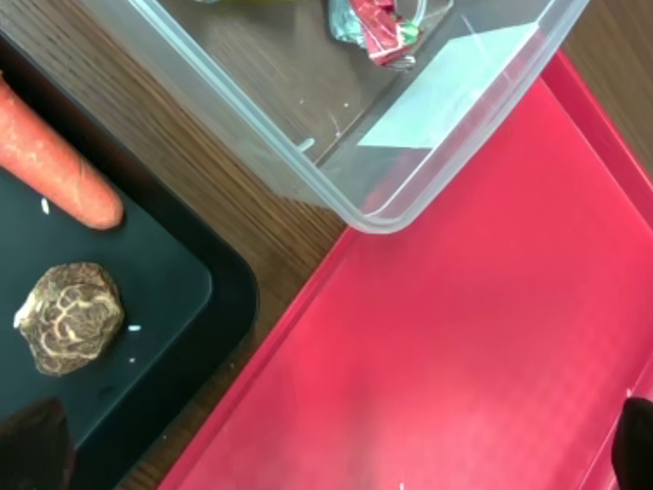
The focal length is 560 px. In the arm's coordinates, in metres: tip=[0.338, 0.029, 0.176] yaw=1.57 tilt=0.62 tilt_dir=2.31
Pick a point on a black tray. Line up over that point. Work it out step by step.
Black tray: pixel (182, 276)
Where the gripper would land: (157, 279)
Error right in the image ≈ 0.011 m
Error up in the image ≈ 0.001 m
Image right, in the arm's axes = (cos(yaw), sin(yaw)) = (cos(1.57), sin(1.57)) = (0.001, 1.000)
Image up, in the arm's axes = (-sin(yaw), cos(yaw)) = (-1.000, 0.001)
Move = error right * image right + error up * image up = 0.011 * (0.001, 1.000) + 0.001 * (-1.000, 0.001) = (-0.001, 0.011) m
New position = tip + move = (0.338, 0.029) + (-0.001, 0.011) = (0.337, 0.040) m
Length of the move = sqrt((-0.001)^2 + 0.011^2) = 0.011 m
Lined up to begin with (within 0.02 m)? 0.011 < 0.02, so yes
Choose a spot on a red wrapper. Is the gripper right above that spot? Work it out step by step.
Red wrapper: pixel (387, 26)
Where the gripper would land: (157, 279)
Error right in the image ≈ 0.107 m
Error up in the image ≈ 0.125 m
Image right, in the arm's axes = (cos(yaw), sin(yaw)) = (cos(1.57), sin(1.57)) = (0.001, 1.000)
Image up, in the arm's axes = (-sin(yaw), cos(yaw)) = (-1.000, 0.001)
Move = error right * image right + error up * image up = 0.107 * (0.001, 1.000) + 0.125 * (-1.000, 0.001) = (-0.125, 0.107) m
New position = tip + move = (0.338, 0.029) + (-0.125, 0.107) = (0.213, 0.136) m
Length of the move = sqrt((-0.125)^2 + 0.107^2) = 0.165 m
Lined up (within 0.02 m)? 0.165 >= 0.02, so no
